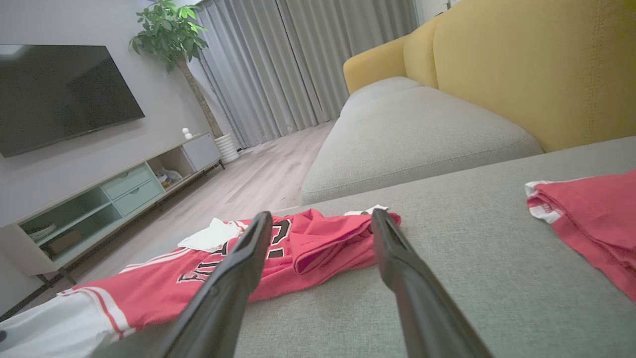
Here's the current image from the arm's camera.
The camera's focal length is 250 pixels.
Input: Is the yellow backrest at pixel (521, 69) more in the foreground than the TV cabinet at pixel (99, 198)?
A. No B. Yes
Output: B. Yes
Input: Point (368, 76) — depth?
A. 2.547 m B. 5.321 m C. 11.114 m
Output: A. 2.547 m
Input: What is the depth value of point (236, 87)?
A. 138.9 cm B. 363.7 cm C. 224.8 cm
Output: B. 363.7 cm
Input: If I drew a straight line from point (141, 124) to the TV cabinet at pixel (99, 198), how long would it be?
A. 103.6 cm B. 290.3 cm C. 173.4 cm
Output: A. 103.6 cm
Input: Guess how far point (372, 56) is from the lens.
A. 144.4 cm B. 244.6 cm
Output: B. 244.6 cm
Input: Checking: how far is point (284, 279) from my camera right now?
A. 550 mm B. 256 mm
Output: B. 256 mm
